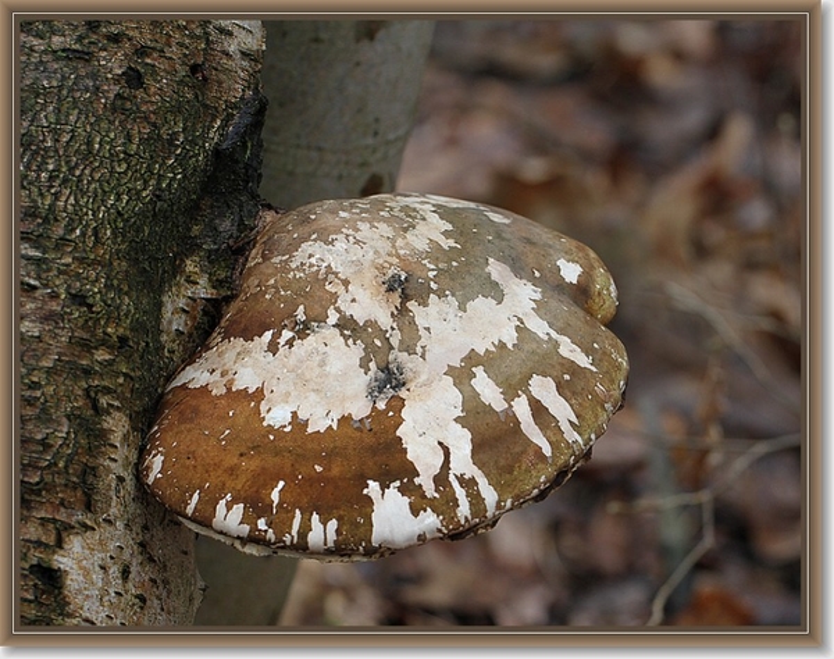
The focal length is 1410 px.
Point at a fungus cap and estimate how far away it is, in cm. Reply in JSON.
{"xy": [391, 381], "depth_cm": 41.5}
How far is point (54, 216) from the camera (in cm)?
40.3
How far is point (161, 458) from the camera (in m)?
0.409
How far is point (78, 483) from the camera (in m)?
0.404
